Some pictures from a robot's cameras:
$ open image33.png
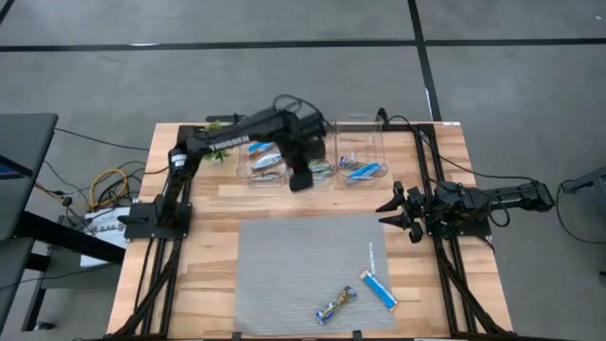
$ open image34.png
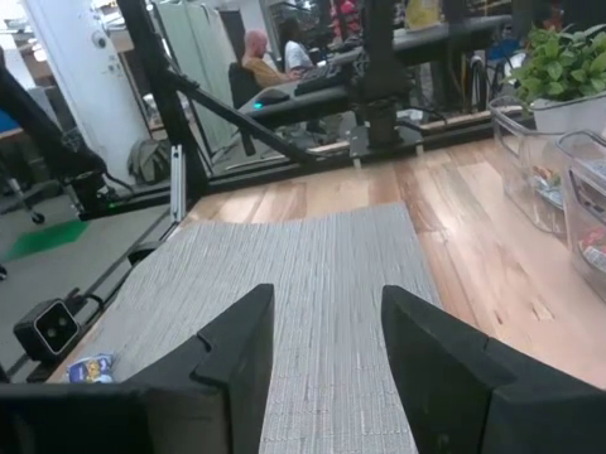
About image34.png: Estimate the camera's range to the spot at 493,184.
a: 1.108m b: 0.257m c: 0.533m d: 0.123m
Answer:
c
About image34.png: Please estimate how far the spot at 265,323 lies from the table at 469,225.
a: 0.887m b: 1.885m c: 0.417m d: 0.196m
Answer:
c
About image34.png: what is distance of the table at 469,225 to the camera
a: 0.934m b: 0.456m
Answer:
b
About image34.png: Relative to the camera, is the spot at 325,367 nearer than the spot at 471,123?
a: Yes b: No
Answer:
a
